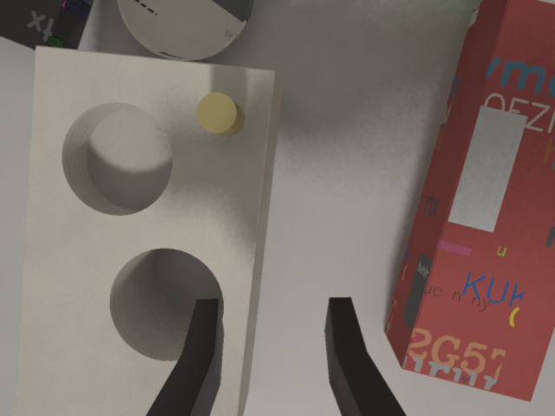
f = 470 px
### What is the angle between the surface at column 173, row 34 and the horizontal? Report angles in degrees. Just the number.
0

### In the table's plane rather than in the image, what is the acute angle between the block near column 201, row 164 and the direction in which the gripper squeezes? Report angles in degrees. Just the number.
83

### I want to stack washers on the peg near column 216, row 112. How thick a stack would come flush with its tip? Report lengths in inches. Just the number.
0.8

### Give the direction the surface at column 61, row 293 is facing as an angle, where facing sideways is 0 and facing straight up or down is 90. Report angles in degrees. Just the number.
90

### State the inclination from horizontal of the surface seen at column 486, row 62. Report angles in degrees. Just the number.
89

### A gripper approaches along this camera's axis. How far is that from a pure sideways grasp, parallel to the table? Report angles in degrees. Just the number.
84

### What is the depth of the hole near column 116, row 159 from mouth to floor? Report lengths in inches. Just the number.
0.8

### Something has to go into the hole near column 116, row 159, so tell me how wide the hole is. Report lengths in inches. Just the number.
1.7

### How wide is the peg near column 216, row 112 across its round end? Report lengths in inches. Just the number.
0.5

